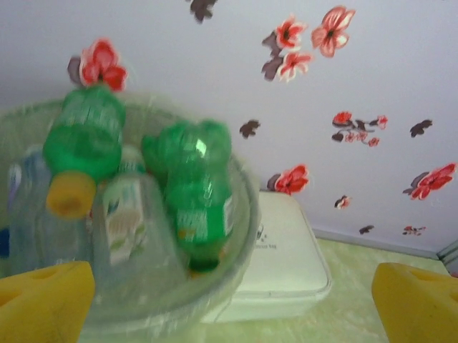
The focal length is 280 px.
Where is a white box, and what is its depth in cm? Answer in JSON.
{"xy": [287, 279], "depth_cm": 46.7}
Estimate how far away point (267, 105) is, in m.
0.493
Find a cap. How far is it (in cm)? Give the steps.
Location: (72, 189)
Opposite edges: (63, 218), (79, 171)
Apparent span = √((79 - 63)² + (218 - 171)²) = 50 px
Real span ≈ 3.6 cm
Distance from the camera = focal length × real span / apparent span = 280 × 3.6 / 50 = 20.2 cm
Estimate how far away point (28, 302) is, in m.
0.066
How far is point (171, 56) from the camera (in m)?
0.428
